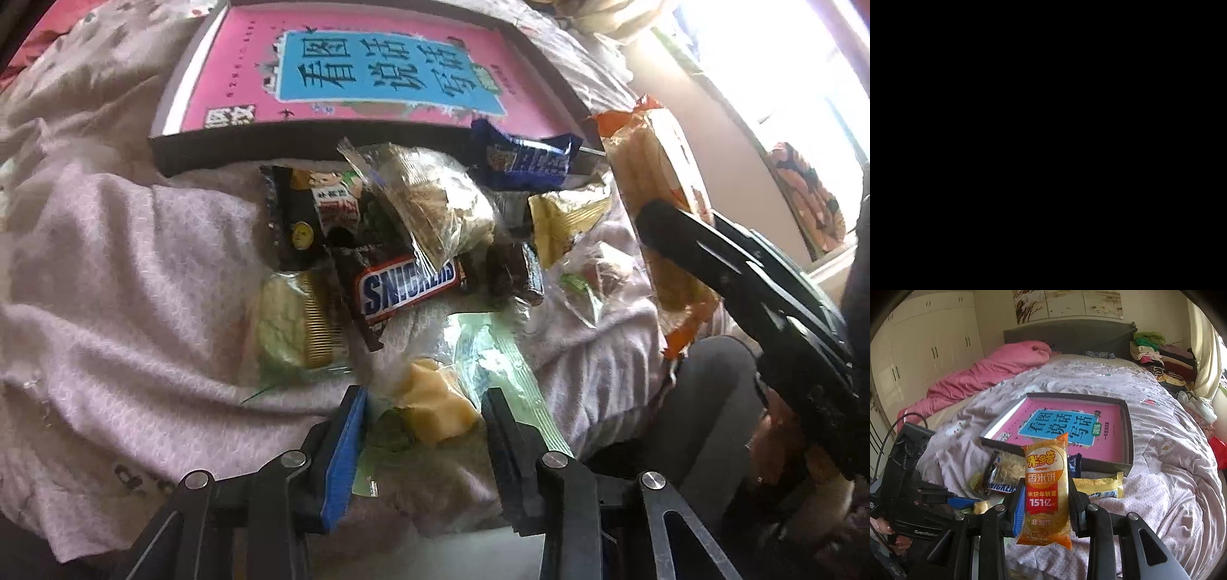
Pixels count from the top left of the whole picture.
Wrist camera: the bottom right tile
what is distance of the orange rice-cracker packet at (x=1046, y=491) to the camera ~3.9 in
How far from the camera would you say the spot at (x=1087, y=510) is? ~2.8 in
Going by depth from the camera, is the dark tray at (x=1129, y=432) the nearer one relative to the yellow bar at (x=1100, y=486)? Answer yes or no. no
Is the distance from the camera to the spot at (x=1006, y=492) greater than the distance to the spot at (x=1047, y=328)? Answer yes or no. no
